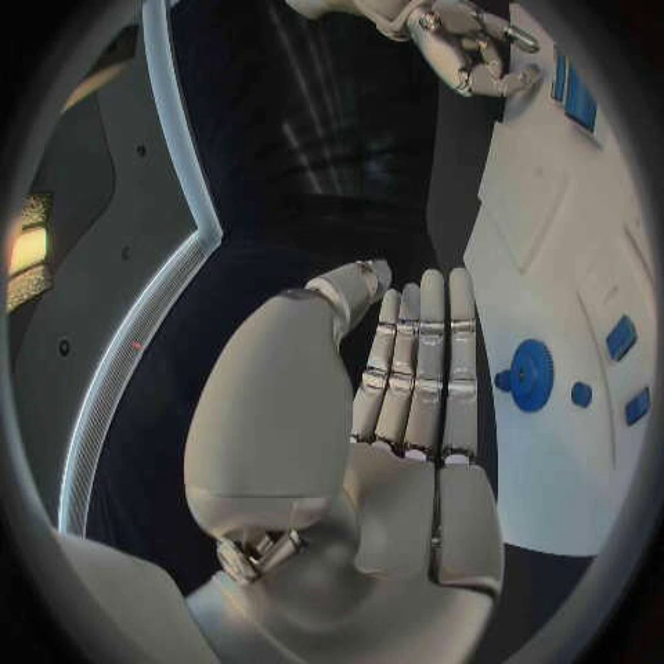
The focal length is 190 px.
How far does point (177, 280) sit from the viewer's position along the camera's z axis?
107.0 cm

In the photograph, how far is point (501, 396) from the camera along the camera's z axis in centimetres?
17.4
